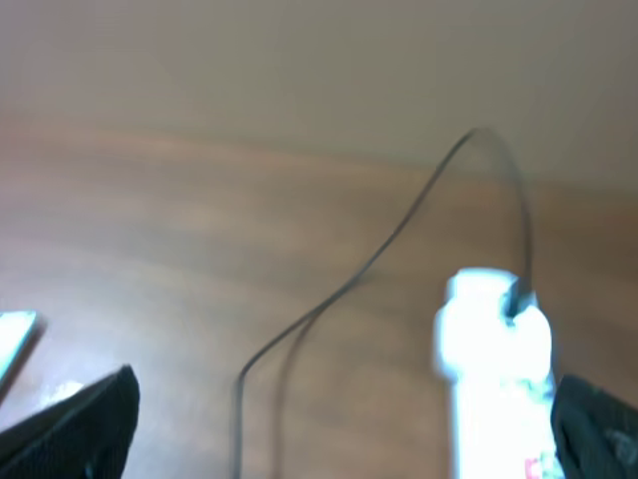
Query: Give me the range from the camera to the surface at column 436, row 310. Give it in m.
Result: roughly 0.372 m
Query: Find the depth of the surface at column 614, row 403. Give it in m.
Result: roughly 0.073 m
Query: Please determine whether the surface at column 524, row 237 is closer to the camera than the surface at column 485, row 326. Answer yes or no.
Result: no
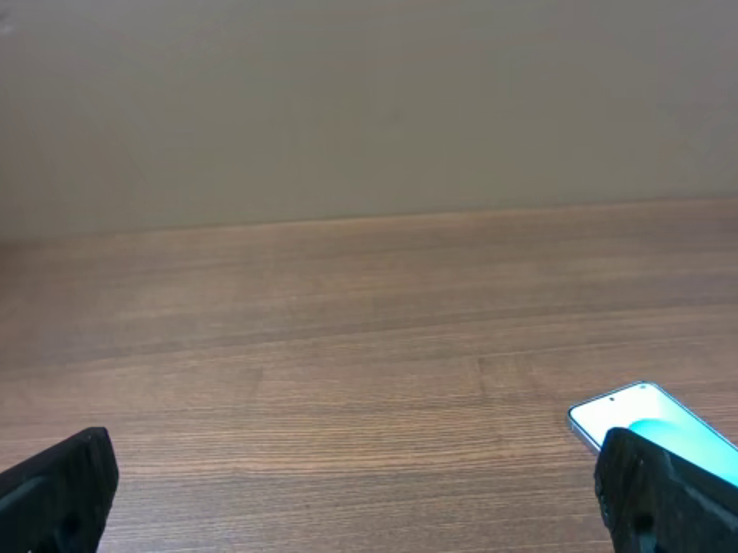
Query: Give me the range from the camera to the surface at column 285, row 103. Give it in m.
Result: roughly 0.556 m
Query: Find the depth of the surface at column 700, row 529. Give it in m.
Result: roughly 0.069 m
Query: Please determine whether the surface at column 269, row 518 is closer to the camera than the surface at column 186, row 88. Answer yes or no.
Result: yes
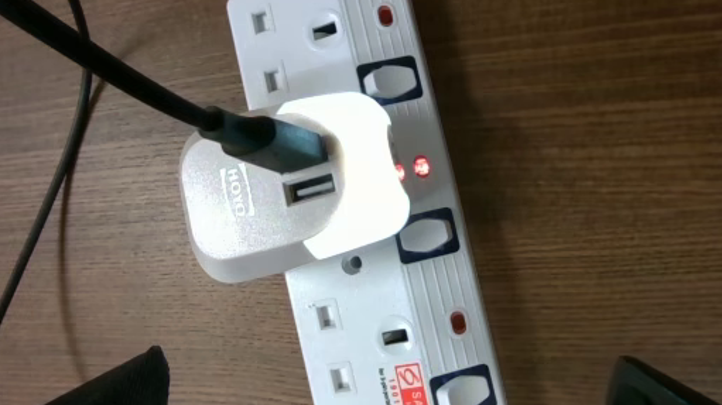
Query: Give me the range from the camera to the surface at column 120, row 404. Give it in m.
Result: roughly 0.081 m
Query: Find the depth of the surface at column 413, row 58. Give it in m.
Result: roughly 0.159 m
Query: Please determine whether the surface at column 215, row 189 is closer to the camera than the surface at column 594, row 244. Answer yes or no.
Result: yes
